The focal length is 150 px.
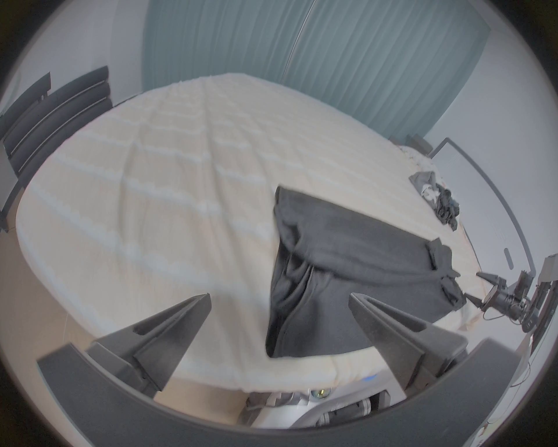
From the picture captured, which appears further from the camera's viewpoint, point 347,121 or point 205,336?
point 347,121

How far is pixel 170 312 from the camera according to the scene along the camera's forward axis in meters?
0.060

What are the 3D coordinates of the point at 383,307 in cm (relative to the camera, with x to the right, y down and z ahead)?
(5.6, 4.5, 6.4)

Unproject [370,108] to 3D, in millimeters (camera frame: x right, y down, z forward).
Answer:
(946, -1162, 1147)

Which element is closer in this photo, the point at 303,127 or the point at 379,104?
the point at 303,127

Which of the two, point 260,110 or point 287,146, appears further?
point 260,110

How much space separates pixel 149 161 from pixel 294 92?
1.062m

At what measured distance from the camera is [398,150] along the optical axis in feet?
3.224

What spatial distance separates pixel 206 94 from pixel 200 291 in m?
0.554

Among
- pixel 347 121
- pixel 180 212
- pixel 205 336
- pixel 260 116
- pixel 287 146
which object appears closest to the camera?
pixel 205 336

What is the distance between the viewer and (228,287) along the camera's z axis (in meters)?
0.125

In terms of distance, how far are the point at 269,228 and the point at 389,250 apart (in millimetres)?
215

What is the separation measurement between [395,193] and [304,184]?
354 mm

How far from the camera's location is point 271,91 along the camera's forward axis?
0.622 meters

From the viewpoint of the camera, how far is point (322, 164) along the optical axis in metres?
0.308

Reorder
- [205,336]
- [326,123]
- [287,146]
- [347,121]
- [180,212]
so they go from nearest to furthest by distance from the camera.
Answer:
[205,336]
[180,212]
[287,146]
[326,123]
[347,121]

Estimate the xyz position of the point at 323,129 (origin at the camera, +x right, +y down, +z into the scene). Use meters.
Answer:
(0.159, -0.330, 0.467)

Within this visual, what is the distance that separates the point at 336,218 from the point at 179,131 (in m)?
0.306

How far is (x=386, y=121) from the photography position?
1212 mm

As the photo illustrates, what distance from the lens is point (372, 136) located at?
0.808 metres

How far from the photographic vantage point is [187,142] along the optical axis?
0.674 feet

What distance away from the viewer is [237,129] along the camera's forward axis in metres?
0.276

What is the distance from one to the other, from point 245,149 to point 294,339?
0.275 meters
